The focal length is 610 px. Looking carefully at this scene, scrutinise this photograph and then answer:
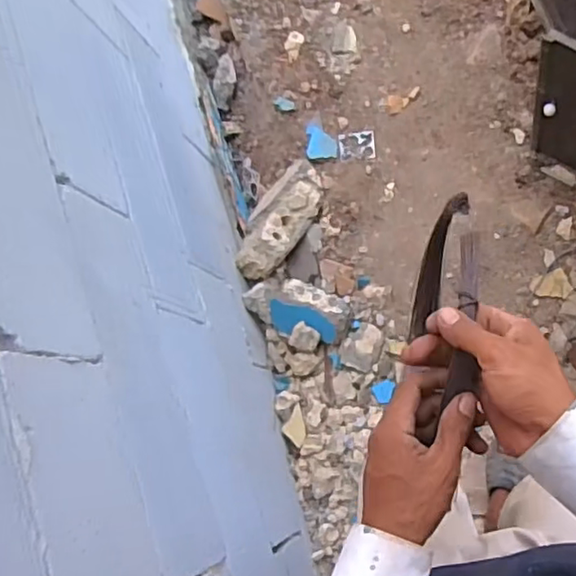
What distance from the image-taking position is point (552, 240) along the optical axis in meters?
1.442

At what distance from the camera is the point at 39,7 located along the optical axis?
3.906ft

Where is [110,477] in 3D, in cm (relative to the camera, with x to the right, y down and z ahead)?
(-20.4, 24.3, 83.5)

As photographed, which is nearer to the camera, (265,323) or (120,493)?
(120,493)

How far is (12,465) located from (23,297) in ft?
0.718

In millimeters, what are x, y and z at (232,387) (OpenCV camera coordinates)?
(-90, 213, 1321)

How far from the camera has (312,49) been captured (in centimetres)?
188.1

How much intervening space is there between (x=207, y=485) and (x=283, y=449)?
0.468 meters

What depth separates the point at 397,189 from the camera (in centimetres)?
167.2

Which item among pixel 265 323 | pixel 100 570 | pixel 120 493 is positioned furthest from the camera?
pixel 265 323

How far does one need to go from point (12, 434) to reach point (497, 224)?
117.7cm

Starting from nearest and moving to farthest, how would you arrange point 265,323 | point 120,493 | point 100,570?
point 100,570
point 120,493
point 265,323

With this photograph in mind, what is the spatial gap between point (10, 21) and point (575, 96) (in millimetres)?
996

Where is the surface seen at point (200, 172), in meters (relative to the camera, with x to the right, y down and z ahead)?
(-0.190, -0.291, 1.755)

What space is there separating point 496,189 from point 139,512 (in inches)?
44.69

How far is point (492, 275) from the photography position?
1476 mm

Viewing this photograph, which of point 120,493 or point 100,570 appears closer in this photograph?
point 100,570

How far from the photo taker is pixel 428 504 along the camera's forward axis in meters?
0.408

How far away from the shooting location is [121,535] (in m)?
0.809

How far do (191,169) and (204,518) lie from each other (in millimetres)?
946

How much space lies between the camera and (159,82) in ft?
5.567

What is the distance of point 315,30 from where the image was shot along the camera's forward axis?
1896mm
